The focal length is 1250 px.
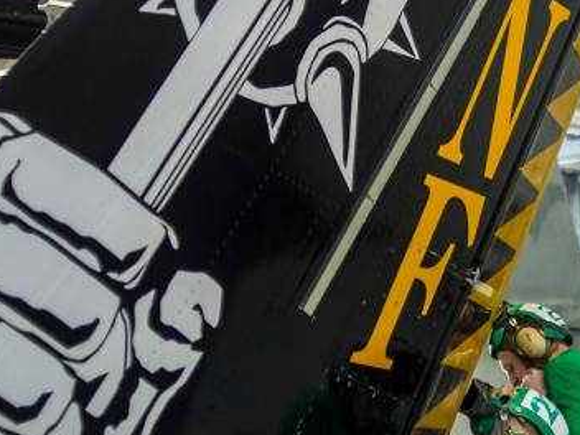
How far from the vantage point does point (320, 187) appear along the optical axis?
2674mm

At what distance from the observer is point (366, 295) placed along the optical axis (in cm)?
277

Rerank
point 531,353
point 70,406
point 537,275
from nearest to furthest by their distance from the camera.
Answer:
point 70,406
point 531,353
point 537,275

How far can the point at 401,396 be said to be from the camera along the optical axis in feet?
9.38

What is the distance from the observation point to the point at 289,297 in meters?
2.65

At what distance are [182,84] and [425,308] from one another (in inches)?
31.3

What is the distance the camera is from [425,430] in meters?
2.95

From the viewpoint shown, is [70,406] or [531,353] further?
[531,353]

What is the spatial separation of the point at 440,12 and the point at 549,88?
38cm

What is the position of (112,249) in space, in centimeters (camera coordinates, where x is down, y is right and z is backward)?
(6, -33, -240)

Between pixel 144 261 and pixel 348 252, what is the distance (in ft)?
1.64

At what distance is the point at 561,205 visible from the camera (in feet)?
38.5

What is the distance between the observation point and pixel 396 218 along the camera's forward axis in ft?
9.14

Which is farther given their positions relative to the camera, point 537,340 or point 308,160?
point 537,340

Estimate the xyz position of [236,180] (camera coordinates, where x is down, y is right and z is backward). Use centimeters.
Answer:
(-7, -11, -255)

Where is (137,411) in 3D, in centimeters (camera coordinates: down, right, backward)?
(37, -29, -243)

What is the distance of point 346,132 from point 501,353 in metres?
1.15

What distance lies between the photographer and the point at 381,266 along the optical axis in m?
2.77

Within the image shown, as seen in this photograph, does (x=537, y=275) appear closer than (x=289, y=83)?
No

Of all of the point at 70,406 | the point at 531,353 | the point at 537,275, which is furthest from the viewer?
the point at 537,275

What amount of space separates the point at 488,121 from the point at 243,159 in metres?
0.67

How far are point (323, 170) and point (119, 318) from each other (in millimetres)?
564

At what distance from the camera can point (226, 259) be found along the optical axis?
2555mm
